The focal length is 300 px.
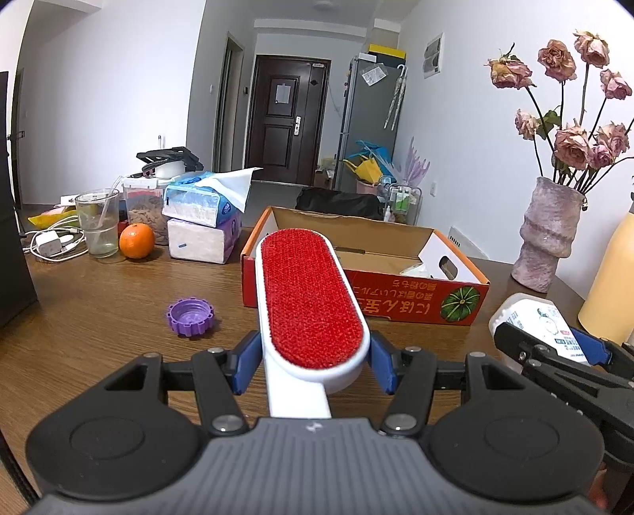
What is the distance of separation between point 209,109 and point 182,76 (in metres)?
0.670

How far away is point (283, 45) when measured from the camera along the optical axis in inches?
144.61

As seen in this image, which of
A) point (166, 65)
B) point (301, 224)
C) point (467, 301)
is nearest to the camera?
point (467, 301)

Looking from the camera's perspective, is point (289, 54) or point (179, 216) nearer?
point (179, 216)

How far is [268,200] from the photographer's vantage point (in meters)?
3.653

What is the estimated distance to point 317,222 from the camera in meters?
0.553

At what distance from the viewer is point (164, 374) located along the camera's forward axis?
0.085 metres

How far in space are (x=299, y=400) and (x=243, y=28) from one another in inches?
174.54

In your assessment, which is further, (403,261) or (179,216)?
(403,261)

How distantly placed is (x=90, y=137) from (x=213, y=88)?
1.460m

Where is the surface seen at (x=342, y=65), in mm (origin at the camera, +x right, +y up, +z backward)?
(413, 3085, -3841)

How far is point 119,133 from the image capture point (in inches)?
88.39

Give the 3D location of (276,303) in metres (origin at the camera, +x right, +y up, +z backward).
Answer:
(-0.020, -0.019, -0.147)

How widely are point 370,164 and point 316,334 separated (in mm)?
2651

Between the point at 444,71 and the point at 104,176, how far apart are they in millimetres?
3247

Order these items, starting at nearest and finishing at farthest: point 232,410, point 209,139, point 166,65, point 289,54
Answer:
point 232,410
point 166,65
point 209,139
point 289,54

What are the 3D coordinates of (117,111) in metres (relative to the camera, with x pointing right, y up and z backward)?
(-1.948, 1.507, -2.146)

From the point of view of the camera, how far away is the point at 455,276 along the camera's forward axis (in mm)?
444

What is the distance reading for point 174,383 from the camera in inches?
3.55

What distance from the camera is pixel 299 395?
0.100m

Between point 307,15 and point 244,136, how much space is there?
2166mm

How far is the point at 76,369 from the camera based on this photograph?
8.49 inches
